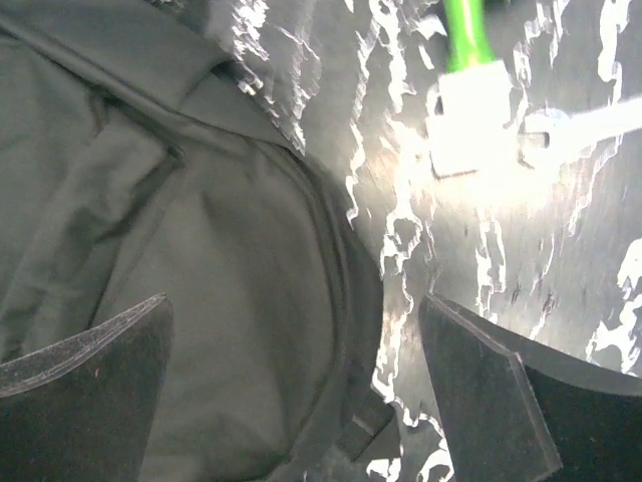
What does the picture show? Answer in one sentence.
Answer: Two dark gripper fingers are above a dark, white-veined surface that holds a dark piece of fabric with seams and a white object with a green part.
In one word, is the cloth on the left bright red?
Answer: No
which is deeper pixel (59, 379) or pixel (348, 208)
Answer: Pixel (348, 208).
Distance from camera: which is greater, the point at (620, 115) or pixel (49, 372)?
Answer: The point at (620, 115).
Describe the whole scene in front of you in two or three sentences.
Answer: Your two gripper fingers reach in from the bottom corners over a dark, marble-patterned surface with white veins. A dark, seamed piece of fabric, perhaps a bag or garment, covers much of the left side. At the upper right, near a bright glare, there is a white object with a green part and another pale, elongated piece beside it.
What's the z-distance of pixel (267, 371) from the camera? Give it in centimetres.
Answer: 28.0 cm.
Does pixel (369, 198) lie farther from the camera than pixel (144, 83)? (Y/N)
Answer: Y.
